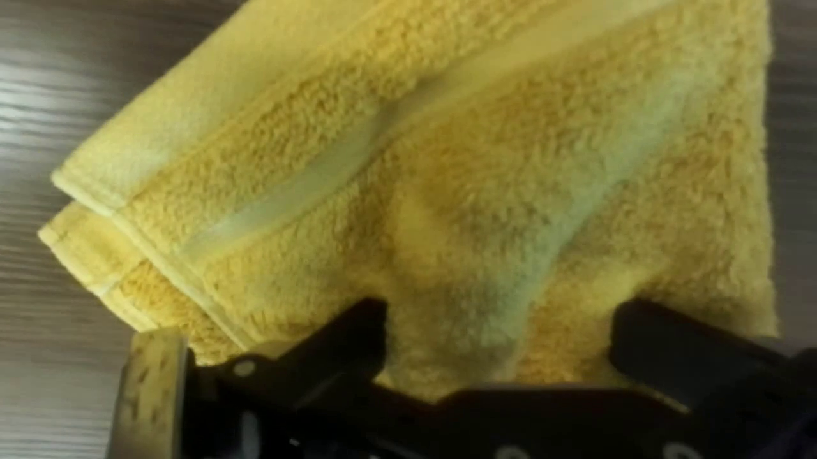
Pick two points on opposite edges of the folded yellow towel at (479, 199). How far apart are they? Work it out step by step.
Physical size ≈ 17.6 cm
Edges: (73, 199), (767, 199)
Size in pixels = 767 - 73 = 694 px
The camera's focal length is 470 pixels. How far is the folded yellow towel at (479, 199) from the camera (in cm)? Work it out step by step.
Distance from the camera = focal length × physical size / size in pixels = 470 × 17.6 / 694 = 11.9 cm
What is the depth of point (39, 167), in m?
0.127
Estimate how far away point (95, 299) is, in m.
0.143
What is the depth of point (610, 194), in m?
0.121
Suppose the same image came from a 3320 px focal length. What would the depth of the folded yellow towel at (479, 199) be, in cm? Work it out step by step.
Distance from the camera = focal length × physical size / size in pixels = 3320 × 17.6 / 694 = 84.2 cm
